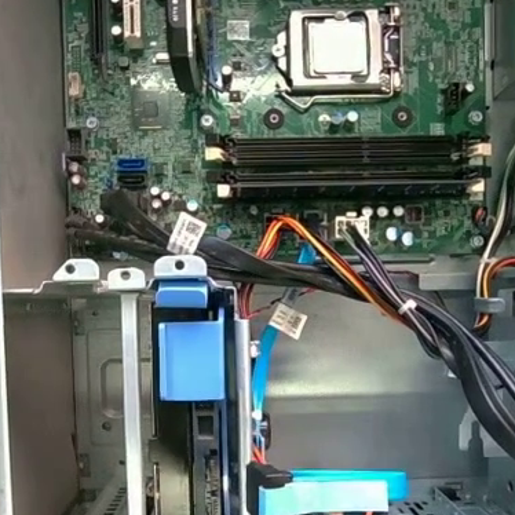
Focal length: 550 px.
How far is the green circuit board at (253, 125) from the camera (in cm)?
32.1
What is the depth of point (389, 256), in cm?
32.4
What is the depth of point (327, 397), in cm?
34.3
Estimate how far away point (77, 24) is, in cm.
31.2
